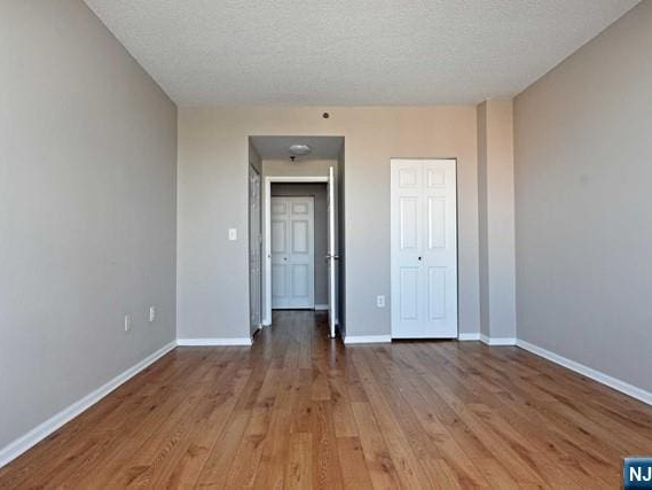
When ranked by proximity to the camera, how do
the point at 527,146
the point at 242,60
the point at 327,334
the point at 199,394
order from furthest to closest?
1. the point at 327,334
2. the point at 527,146
3. the point at 242,60
4. the point at 199,394

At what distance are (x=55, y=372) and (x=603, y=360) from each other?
11.2 feet

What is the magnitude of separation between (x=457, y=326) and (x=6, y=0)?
4.23 m

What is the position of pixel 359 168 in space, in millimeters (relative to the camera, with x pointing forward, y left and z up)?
(4281, -347, 801)

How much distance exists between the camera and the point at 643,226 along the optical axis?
2513 millimetres

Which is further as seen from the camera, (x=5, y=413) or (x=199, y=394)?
(x=199, y=394)

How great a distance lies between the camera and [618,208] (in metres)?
2.71

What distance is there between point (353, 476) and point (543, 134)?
3244mm

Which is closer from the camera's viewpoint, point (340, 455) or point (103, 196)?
point (340, 455)

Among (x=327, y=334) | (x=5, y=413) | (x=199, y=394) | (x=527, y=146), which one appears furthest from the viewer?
(x=327, y=334)

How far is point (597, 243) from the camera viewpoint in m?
2.92

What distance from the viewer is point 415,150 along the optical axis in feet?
14.1

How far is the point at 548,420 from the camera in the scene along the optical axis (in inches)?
86.5

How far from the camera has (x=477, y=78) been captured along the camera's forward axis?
360 centimetres

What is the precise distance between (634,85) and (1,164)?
11.5ft

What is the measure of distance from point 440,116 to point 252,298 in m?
2.82

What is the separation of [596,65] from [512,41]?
0.60 meters

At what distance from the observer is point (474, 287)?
429 centimetres

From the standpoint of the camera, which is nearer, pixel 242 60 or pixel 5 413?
pixel 5 413

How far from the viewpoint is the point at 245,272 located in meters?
4.20

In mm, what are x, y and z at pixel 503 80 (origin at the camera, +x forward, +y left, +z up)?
(3654, -1583, 1460)

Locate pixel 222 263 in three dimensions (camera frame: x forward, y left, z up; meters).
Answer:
(4.19, 1.05, -0.19)

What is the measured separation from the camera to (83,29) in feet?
8.09
